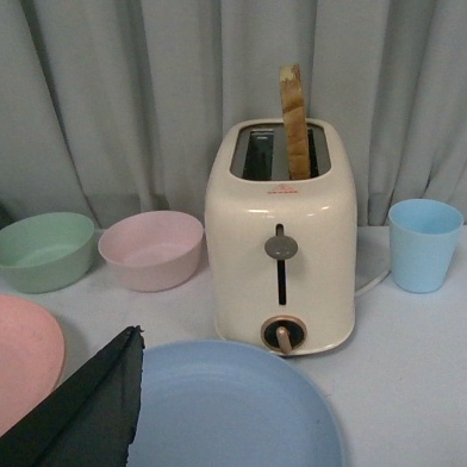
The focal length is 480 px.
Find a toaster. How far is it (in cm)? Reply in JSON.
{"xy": [280, 231], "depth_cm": 35.9}
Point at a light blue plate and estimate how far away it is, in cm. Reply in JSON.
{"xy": [237, 428], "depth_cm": 36.9}
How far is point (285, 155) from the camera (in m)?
0.457
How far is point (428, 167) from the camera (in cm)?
55.8
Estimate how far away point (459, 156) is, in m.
0.548
